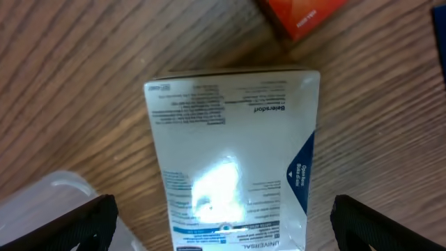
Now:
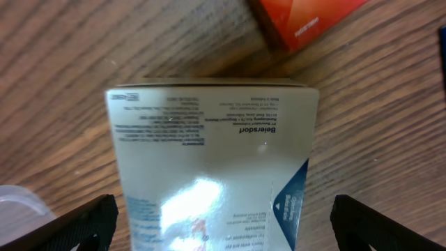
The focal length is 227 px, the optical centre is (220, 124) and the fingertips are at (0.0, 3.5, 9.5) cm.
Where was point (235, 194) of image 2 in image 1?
[253, 165]
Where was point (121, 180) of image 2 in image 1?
[158, 159]
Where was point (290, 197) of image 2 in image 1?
[301, 166]
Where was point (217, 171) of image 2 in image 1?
[237, 146]
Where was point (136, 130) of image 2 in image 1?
[169, 114]
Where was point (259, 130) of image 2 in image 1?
[271, 108]
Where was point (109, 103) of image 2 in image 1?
[146, 93]
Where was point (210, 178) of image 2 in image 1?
[231, 153]
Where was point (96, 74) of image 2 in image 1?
[128, 71]
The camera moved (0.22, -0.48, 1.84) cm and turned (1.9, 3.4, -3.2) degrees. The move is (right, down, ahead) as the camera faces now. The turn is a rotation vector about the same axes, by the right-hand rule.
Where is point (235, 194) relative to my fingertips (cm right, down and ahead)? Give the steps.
Match in image 1: (253, 165)
Lens distortion: small
With the camera's turn undone = (253, 165) rotated by (-1.9, -3.4, 3.2) degrees = (237, 174)
Shift in y = 174 − 194 = -20 px
Pixels from centre = 174 − 124 = 50 px
Depth = (focal length × move down − pixels from centre × move ahead) ÷ shift = (227 × (-0.48) − 50 × 1.84) ÷ (-20) = (-108.96 − 92) ÷ (-20) = -200.96 ÷ (-20) = 10.0 cm
Right of the camera = (x − centre x) × depth ÷ focal length = (235 − 220) × 10.0 ÷ 227 = 0.7 cm
Down from the camera = (y − centre y) × depth ÷ focal length = (194 − 124) × 10.0 ÷ 227 = 3.1 cm
Offset = (right, down, depth) − fingertips = (0.7, 3.1, 10.0) − (0.0, 3.5, 9.5) = (0.7, -0.4, 0.5) cm
Would closing now pinch that exact spot? maybe
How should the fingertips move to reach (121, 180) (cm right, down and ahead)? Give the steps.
Match in image 1: (158, 159)
Lens distortion: small
With the camera's turn undone = (158, 159) rotated by (-1.9, -3.4, 3.2) degrees = (141, 163)
Shift in x = 141 − 121 = 20 px
Pixels from centre = 141 − 220 = -79 px
Depth = (focal length × move right − pixels from centre × move ahead) ÷ shift = (227 × 0.22 − (-79) × 1.84) ÷ 20 = (49.94 − (-145.36)) ÷ 20 = 195.3 ÷ 20 = 9.8 cm
Right of the camera = (x − centre x) × depth ÷ focal length = (121 − 220) × 9.8 ÷ 227 = -4.3 cm
Down from the camera = (y − centre y) × depth ÷ focal length = (180 − 124) × 9.8 ÷ 227 = 2.4 cm
Offset = (right, down, depth) − fingertips = (-4.3, 2.4, 9.8) − (0.0, 3.5, 9.5) = (-4.3, -1.1, 0.3) cm
Would closing now pinch that exact spot? maybe
